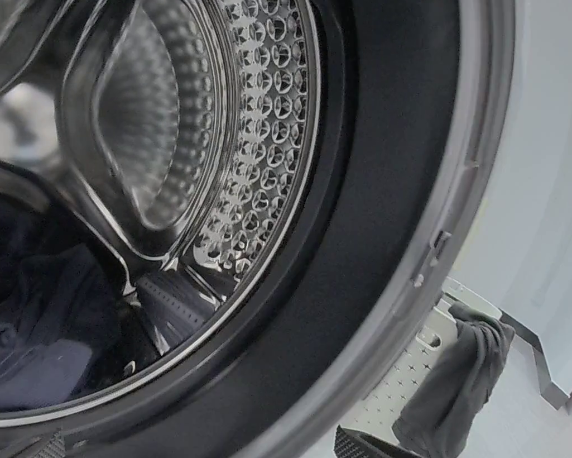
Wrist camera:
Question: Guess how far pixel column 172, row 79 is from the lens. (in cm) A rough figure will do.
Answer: 32 cm or so.

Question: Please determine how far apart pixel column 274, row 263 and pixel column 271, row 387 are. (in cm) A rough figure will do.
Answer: About 7 cm.

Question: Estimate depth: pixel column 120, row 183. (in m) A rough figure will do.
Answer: The depth is 0.30 m.

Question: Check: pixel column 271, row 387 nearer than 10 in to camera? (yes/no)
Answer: Yes.

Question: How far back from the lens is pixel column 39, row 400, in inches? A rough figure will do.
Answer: 4 in from the camera.

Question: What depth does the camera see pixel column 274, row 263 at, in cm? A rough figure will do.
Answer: It's roughly 18 cm from the lens.

